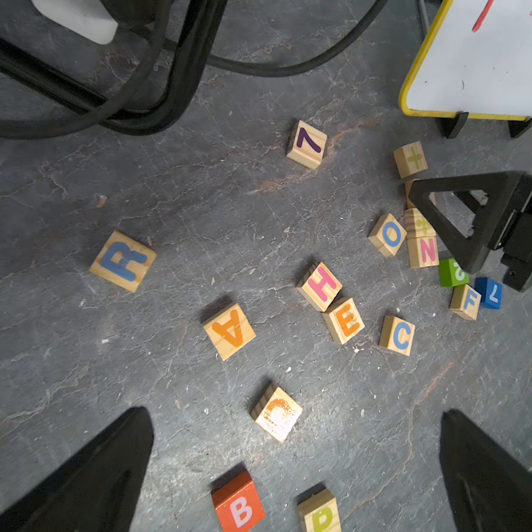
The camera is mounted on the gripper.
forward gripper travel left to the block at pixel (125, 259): 114 millimeters
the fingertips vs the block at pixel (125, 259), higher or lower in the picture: lower
